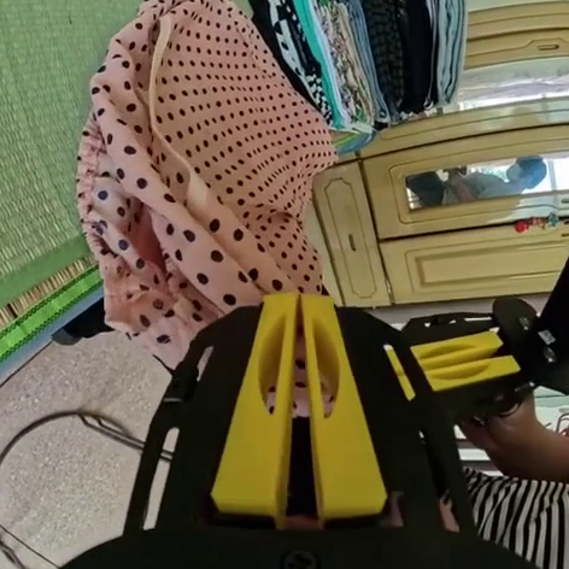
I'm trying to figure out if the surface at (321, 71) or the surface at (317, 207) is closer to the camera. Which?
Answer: the surface at (321, 71)
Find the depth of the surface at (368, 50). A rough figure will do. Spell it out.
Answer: twenty-eight inches
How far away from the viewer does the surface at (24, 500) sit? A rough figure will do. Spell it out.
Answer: nineteen inches
